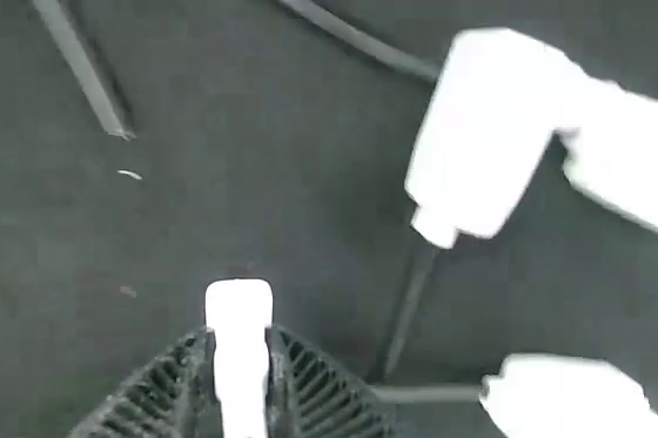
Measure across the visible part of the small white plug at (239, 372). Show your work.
Physical size: about 1.2 cm
Edge pixels: (214, 372), (268, 372)
Apparent size = 268 - 214 = 54 px
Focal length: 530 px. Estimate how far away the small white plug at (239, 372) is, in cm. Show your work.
Depth = focal length * physical size / apparent size = 530 * 1.2 / 54 = 11.8 cm
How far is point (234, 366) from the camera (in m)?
0.122
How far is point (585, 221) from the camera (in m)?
0.185
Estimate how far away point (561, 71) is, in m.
0.138
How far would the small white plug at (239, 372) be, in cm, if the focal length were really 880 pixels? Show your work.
Depth = focal length * physical size / apparent size = 880 * 1.2 / 54 = 19.6 cm
